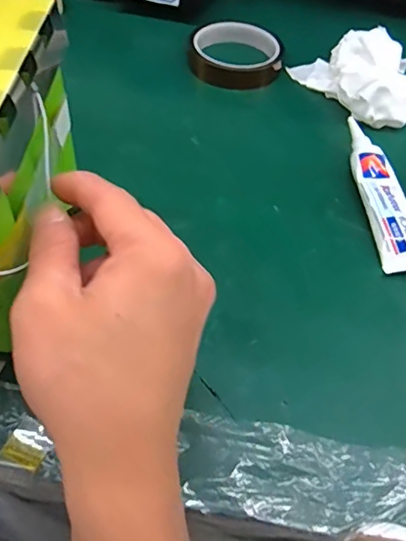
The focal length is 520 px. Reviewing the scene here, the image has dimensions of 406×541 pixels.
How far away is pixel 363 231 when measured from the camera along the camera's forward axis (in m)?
0.36

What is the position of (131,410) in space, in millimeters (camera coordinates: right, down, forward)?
(-24, 48, 185)

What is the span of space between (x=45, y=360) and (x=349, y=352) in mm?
184

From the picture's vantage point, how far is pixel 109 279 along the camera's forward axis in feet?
0.64

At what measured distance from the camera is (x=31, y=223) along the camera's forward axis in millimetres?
239

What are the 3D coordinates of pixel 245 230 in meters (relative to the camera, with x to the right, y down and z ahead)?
(0.030, -0.029, 0.361)

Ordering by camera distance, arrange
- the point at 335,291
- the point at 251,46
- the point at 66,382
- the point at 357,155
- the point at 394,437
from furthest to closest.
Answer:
the point at 251,46
the point at 357,155
the point at 335,291
the point at 394,437
the point at 66,382

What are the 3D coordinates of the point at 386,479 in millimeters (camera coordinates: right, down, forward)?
(90, 102, 260)

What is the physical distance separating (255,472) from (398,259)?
0.17 m

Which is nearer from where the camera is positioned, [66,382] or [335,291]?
[66,382]

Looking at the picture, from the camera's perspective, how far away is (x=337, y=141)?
412 millimetres

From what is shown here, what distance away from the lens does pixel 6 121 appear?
8.37 inches

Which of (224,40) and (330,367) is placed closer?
(330,367)

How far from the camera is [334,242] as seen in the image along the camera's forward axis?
13.97 inches

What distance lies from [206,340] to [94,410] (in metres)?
0.13

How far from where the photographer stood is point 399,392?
0.29 m

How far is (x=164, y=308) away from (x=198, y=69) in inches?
13.68

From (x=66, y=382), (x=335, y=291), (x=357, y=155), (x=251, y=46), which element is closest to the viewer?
(x=66, y=382)

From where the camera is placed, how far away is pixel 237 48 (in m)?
0.50

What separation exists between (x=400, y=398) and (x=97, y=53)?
445 millimetres

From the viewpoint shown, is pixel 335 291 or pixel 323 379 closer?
pixel 323 379

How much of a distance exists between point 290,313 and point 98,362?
0.16 meters

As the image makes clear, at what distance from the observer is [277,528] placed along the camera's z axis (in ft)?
0.82
